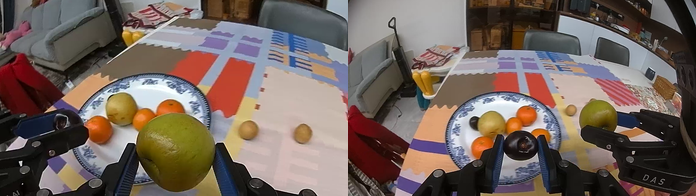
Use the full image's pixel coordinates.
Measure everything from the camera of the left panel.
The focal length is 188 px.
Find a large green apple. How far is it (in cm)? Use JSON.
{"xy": [176, 151], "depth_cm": 9.1}
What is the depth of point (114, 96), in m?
0.260
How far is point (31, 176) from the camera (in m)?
0.075
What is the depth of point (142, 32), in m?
1.242
